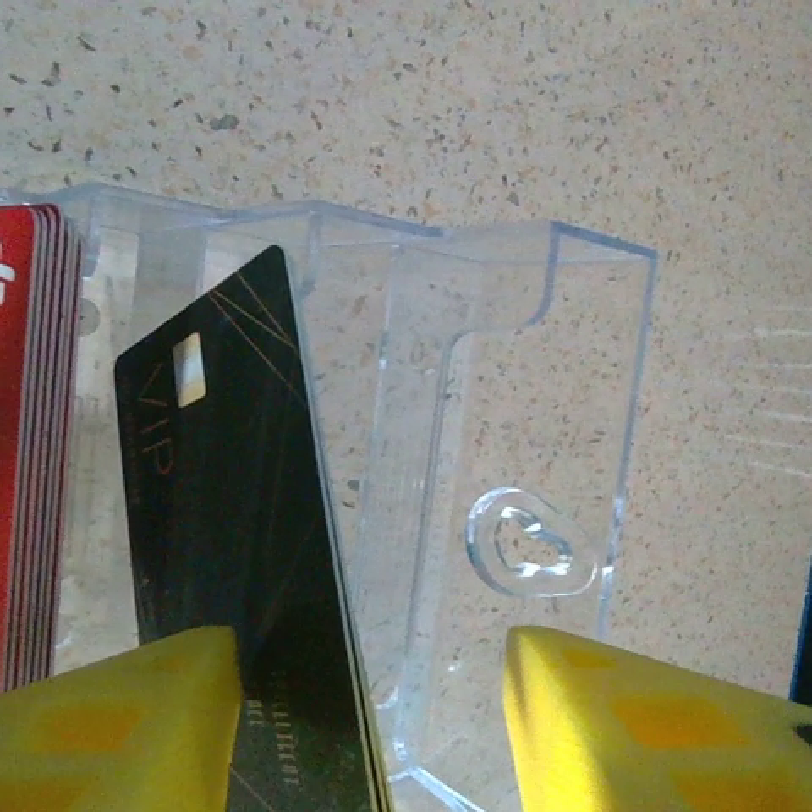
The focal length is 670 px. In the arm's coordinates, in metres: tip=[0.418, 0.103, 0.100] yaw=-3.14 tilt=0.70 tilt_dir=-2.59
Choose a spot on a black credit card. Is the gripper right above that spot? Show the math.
Black credit card: pixel (225, 486)
Where the gripper would land: (164, 523)
Offset right in the image ≈ -0.012 m (as if seen from straight overhead; perspective puts the point's pixel right of the landing spot)
Offset up in the image ≈ 0.023 m
Image right, in the arm's axes = (cos(yaw), sin(yaw)) = (cos(-3.14), sin(-3.14)) = (-1.000, -0.002)
Image up, in the arm's axes = (-sin(yaw), cos(yaw)) = (0.002, -1.000)
Move = offset right * image right + offset up * image up = -0.012 * (-1.000, -0.002) + 0.023 * (0.002, -1.000) = (0.012, -0.023) m
Goal = tip + move = (0.418, 0.103) + (0.012, -0.023) = (0.430, 0.080) m
Distance to move = sqrt(0.012^2 + (-0.023)^2) = 0.026 m
Lined up (within 0.02 m)? 0.026 >= 0.02, so no
